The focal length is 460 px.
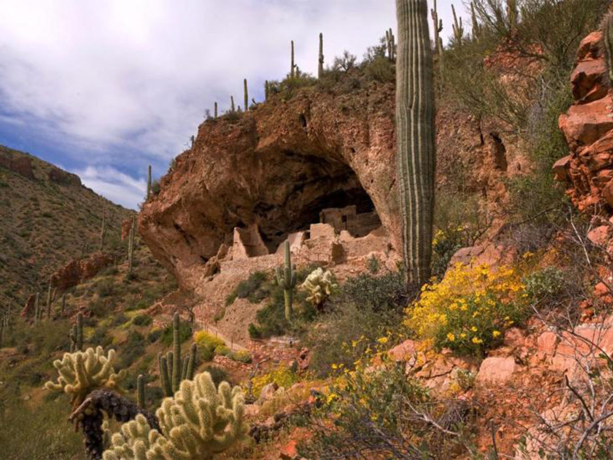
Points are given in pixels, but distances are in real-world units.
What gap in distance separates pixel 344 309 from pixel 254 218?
1240 cm

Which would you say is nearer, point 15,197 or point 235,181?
point 235,181

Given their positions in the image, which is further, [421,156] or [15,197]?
[15,197]

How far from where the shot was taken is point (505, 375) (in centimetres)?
381

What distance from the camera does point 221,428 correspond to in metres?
4.38

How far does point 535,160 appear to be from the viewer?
6892mm

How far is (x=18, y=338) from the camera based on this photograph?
2143 centimetres

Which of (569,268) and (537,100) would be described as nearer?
(569,268)

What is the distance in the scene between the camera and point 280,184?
60.8 feet

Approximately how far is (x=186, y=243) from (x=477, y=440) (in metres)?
19.0

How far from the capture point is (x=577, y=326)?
3.88 meters

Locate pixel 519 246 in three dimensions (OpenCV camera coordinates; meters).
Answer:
(2.72, 0.21, 5.84)

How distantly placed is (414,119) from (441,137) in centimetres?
422

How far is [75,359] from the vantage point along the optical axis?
673 centimetres

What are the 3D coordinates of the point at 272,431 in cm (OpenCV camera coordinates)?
(-36, 214, 486)

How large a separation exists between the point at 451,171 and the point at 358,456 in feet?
29.7

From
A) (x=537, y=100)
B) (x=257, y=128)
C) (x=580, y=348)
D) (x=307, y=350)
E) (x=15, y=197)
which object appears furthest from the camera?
(x=15, y=197)

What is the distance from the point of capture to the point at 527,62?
8.89 m

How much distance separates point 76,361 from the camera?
672cm

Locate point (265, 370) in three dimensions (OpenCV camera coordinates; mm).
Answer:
(-1042, 3540, 11505)

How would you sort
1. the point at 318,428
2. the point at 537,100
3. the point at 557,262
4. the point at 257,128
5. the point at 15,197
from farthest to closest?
1. the point at 15,197
2. the point at 257,128
3. the point at 537,100
4. the point at 557,262
5. the point at 318,428

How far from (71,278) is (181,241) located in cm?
1254

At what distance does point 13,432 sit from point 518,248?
7.47 meters
